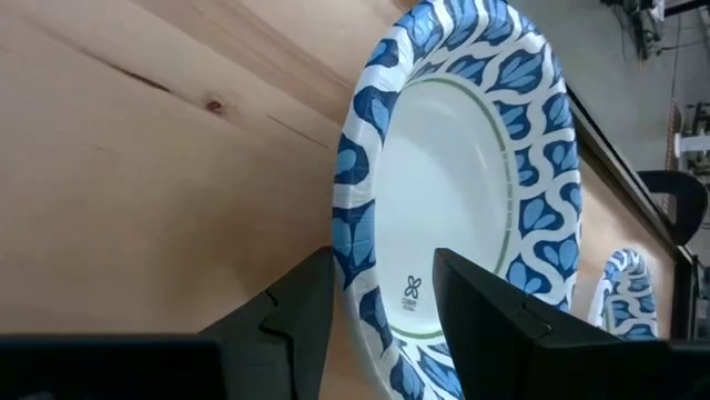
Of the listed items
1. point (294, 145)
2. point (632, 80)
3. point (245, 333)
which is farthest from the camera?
point (632, 80)

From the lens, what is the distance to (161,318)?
0.11 metres

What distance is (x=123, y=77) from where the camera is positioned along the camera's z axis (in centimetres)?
10.5

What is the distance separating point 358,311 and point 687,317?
69.8 centimetres

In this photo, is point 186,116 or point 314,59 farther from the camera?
point 314,59

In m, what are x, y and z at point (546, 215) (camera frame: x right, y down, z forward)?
(0.095, 0.006, 0.180)

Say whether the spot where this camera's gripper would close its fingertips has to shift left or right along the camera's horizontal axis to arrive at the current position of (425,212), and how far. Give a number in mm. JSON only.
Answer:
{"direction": "right", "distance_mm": 21}

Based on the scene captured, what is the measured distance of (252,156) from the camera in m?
0.13

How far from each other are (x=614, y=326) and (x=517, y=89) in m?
0.29

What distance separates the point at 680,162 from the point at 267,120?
557.0 cm

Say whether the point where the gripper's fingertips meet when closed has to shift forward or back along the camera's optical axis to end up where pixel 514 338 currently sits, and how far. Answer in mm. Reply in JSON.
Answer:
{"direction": "back", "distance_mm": 47}

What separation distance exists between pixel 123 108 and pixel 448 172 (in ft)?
0.43

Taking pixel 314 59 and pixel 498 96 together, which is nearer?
pixel 314 59

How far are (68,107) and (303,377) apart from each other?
95 millimetres

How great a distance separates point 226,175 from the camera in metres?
0.12

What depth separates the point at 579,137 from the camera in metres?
0.30

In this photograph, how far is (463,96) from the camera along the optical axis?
6.46 inches

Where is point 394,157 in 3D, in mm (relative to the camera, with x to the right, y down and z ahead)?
(16, -19, 151)

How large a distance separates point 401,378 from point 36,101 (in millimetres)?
125

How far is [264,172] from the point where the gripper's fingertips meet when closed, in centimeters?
5.9

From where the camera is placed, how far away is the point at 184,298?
0.12 meters

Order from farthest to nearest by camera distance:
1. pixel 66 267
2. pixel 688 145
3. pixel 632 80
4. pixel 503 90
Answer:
1. pixel 688 145
2. pixel 632 80
3. pixel 503 90
4. pixel 66 267

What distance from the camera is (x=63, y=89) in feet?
0.32

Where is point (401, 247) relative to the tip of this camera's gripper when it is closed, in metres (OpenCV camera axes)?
(0.009, 0.000, 0.045)

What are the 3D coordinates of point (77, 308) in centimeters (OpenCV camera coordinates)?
(-7.8, 2.9, 9.9)

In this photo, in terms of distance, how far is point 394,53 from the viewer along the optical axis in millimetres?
101

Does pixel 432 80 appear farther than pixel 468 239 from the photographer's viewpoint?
No
